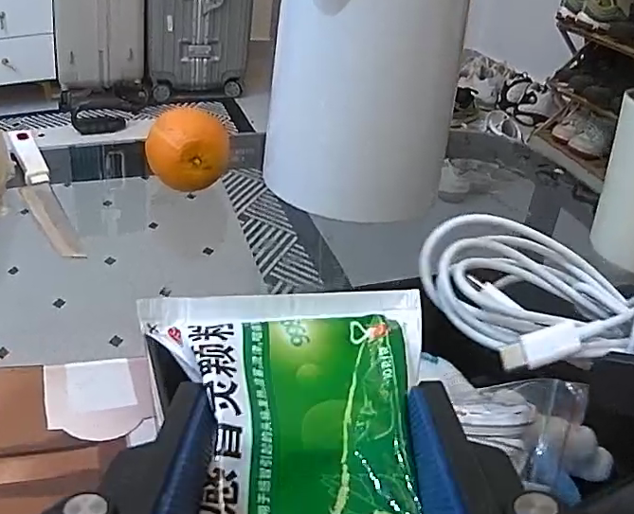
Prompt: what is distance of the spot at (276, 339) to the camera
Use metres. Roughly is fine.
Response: Around 0.13 m

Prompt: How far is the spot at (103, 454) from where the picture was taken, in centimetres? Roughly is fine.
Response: Around 23 cm

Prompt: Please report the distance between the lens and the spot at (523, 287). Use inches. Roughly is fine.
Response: Around 7 in

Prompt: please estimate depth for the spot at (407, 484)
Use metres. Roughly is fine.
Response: Around 0.11 m

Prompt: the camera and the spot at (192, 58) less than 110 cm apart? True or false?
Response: False

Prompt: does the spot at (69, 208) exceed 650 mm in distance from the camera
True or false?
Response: False

